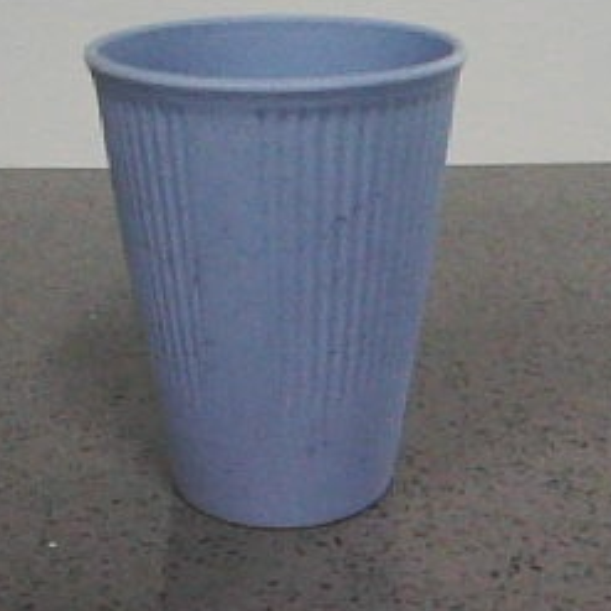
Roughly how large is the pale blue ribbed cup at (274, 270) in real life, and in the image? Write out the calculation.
Real size ≈ 12.3 cm
Opposite edges: (274, 16), (274, 525)
Size in pixels = 525 - 16 = 509 px
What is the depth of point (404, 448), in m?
0.32
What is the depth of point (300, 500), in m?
0.28
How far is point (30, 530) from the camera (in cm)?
28.2
